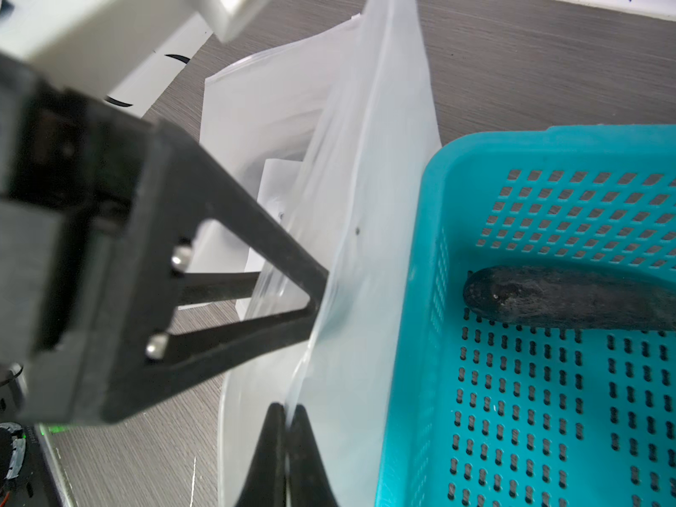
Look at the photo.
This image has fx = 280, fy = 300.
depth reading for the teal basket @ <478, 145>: 0.18 m
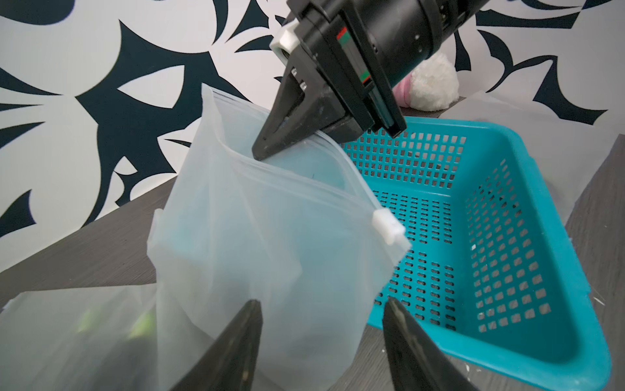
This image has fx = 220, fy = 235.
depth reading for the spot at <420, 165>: 0.33 m
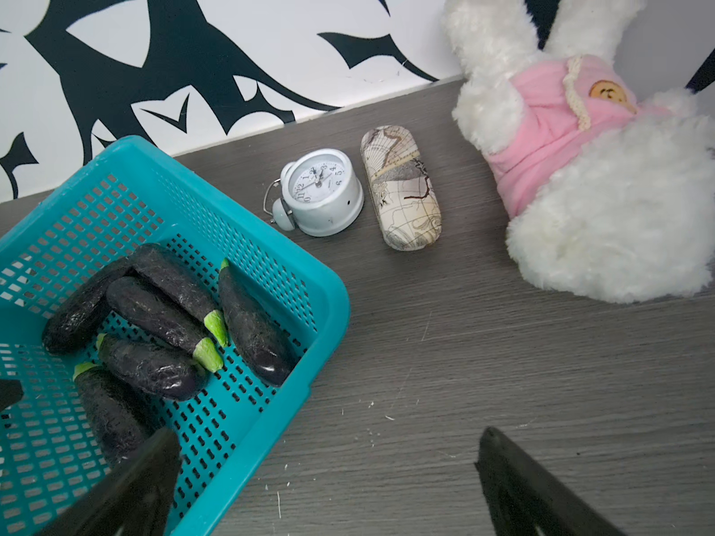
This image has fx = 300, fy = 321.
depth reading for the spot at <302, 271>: 0.21 m
